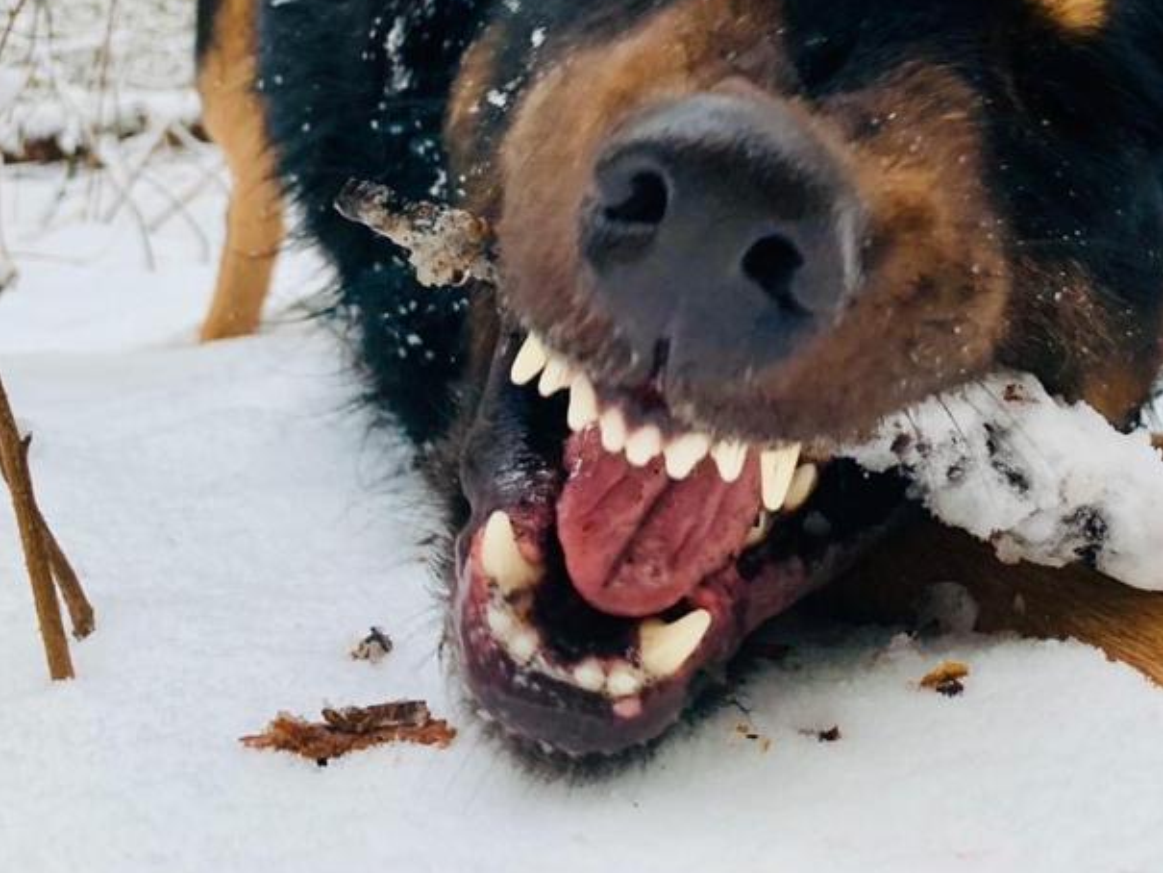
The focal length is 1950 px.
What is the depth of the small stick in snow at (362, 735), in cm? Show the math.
Edge pixels: (242, 745), (448, 722)
True span ≈ 3.6 cm
Apparent span = sqrt((448 - 242)^2 + (745 - 722)^2) = 207 px
Depth = focal length * true span / apparent span = 1950 * 3.6 / 207 = 33.9 cm
